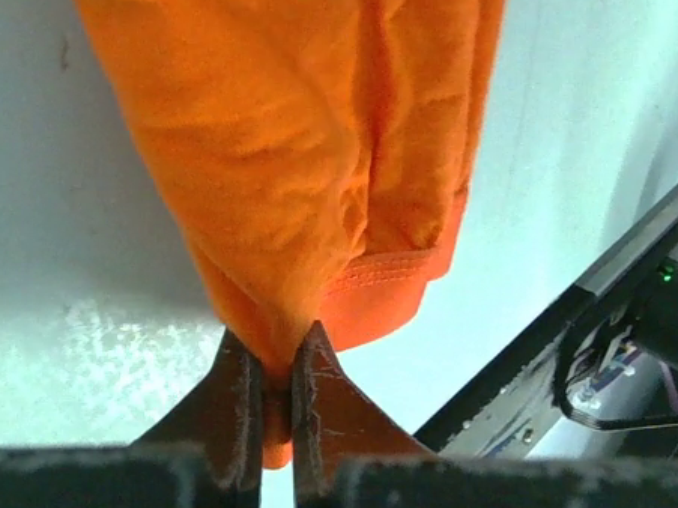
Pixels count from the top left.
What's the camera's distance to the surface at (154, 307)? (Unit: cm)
14.4cm
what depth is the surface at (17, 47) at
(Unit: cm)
9.7cm
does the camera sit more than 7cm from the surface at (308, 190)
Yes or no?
Yes
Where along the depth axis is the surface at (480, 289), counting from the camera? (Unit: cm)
28.0cm
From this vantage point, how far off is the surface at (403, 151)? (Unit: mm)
144mm
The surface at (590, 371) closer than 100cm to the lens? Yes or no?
Yes
